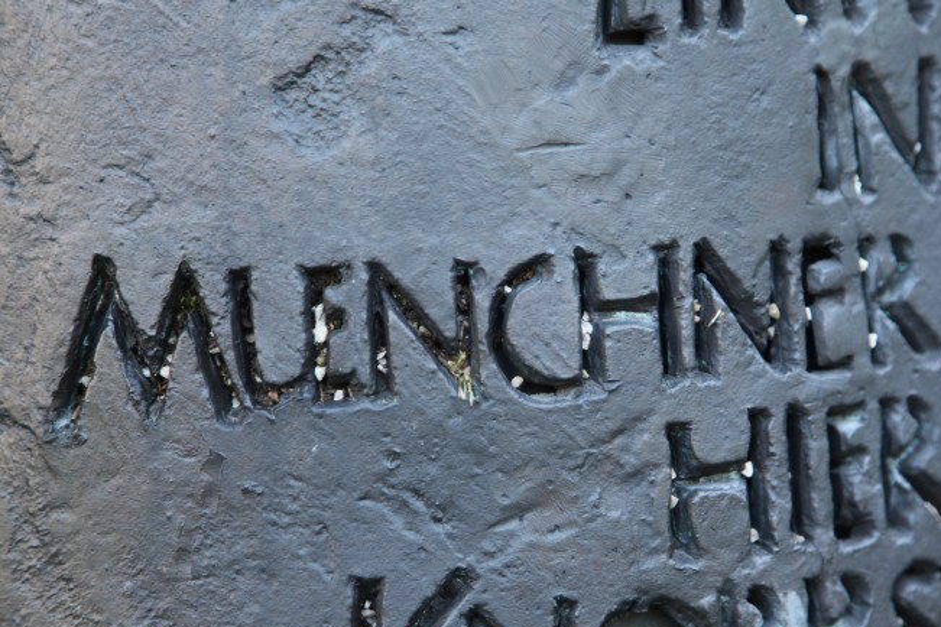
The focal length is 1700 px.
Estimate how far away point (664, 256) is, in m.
0.45
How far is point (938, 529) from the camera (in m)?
0.48
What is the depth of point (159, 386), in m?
0.44
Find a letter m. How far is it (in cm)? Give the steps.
Pixel: (138, 350)
Edges: (62, 373), (211, 327)
Size in pixels = √((211 - 62)² + (373 - 327)²) = 156 px
Physical size ≈ 4.0 cm
Distance = focal length · physical size / size in pixels = 1700 · 4.0 / 156 = 43.6 cm
